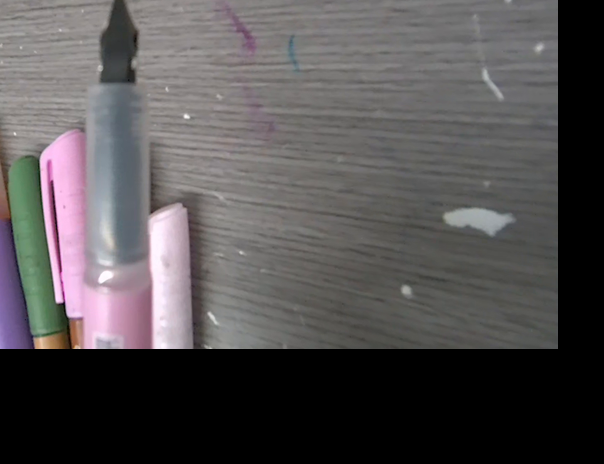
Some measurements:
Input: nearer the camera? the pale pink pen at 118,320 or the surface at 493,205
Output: The pale pink pen at 118,320
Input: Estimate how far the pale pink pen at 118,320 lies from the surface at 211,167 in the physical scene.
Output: 80 millimeters
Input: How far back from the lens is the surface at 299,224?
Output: 143 millimeters
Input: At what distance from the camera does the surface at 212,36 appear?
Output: 150 millimeters
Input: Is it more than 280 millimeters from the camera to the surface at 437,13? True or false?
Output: False
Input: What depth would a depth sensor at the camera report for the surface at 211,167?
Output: 149 millimeters
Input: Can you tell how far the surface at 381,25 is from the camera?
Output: 142 millimeters
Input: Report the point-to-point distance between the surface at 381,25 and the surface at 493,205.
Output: 49 millimeters
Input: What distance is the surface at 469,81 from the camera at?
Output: 138 millimeters
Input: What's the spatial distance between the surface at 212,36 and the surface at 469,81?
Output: 68 millimeters
